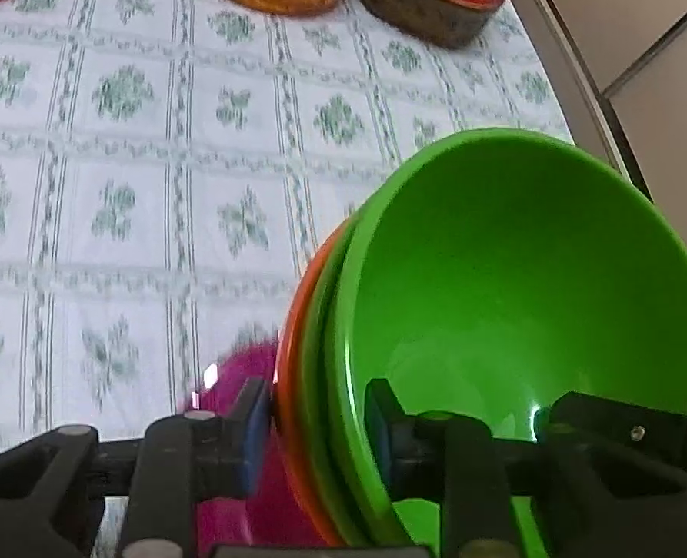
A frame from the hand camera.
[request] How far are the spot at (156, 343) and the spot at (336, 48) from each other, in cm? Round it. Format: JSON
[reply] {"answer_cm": 33}
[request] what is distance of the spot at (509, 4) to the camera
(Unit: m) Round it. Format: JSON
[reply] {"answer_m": 0.66}
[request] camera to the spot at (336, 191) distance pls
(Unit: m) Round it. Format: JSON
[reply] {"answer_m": 0.43}
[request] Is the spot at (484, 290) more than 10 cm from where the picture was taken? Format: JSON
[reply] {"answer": true}
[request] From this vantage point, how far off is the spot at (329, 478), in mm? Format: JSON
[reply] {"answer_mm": 120}
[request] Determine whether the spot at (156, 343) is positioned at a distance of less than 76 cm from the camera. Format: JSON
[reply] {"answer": true}
